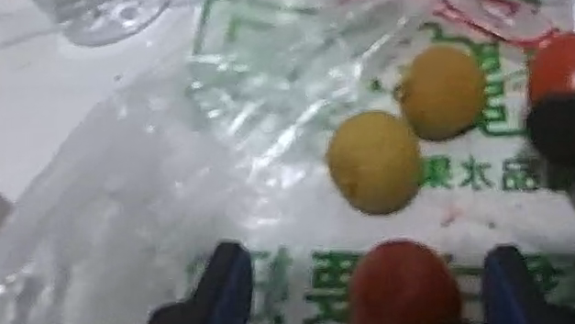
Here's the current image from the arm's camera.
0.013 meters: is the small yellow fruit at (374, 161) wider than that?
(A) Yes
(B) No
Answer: (A)
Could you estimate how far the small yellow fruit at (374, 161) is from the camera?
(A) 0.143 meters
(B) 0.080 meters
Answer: (A)
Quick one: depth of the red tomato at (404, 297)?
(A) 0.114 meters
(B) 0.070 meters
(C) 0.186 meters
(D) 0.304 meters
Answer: (A)
